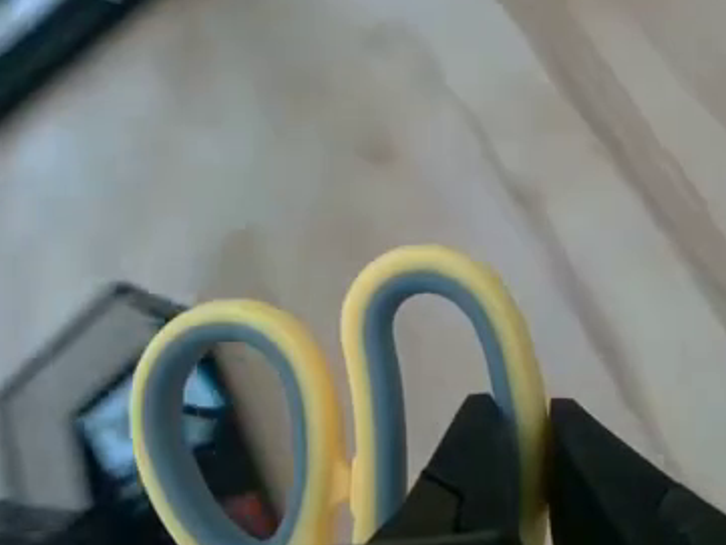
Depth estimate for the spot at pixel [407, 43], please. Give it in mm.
388 millimeters.

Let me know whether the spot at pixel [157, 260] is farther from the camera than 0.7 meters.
No.

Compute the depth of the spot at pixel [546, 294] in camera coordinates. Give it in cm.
27.5 centimeters.

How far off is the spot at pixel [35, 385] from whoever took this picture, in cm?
39.0 centimeters.

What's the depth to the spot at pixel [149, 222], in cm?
45.8 centimeters.

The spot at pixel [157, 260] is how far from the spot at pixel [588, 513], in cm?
39.8 centimeters.

